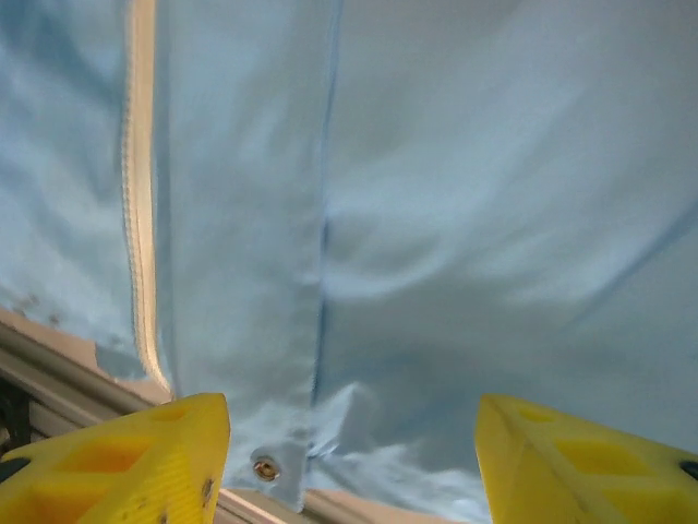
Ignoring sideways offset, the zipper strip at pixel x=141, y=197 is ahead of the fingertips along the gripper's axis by 3.3 inches.
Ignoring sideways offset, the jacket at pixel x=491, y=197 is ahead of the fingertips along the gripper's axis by 1.9 inches.
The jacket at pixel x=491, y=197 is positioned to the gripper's right.
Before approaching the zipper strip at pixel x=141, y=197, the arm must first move 3.1 inches left and 0.9 inches up.
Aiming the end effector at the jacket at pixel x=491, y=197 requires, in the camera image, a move up.
